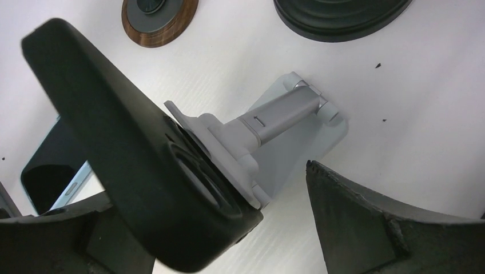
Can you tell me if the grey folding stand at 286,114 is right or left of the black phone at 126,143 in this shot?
right

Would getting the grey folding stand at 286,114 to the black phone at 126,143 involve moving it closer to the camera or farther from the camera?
closer

